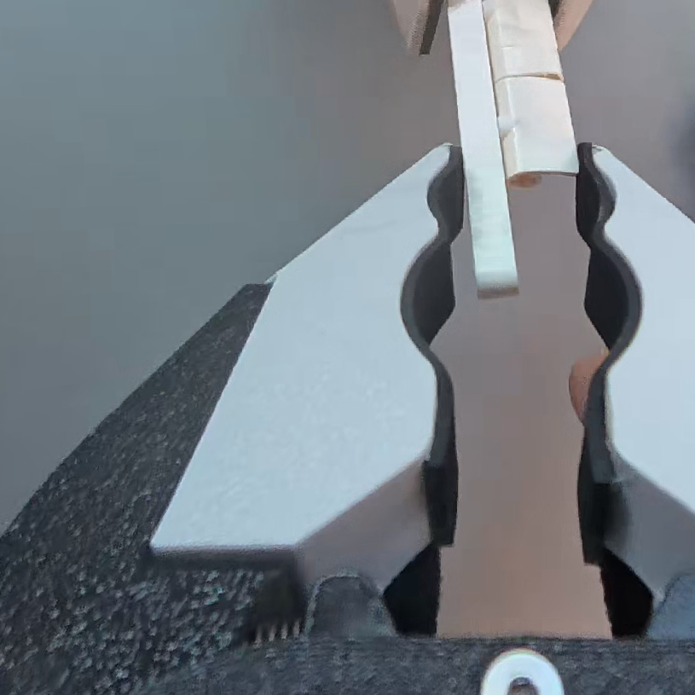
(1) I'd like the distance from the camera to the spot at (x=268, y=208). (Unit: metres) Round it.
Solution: 0.18 metres.
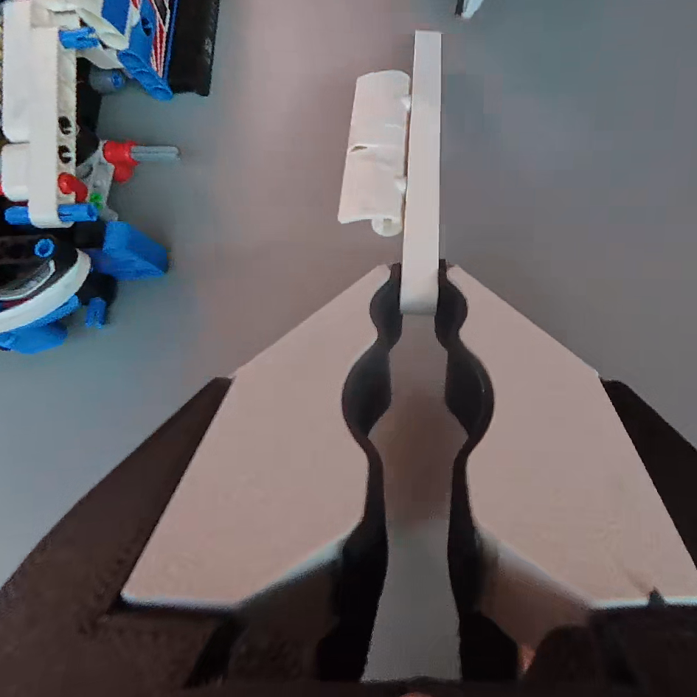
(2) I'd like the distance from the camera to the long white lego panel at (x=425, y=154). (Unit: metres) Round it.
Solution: 0.14 metres.
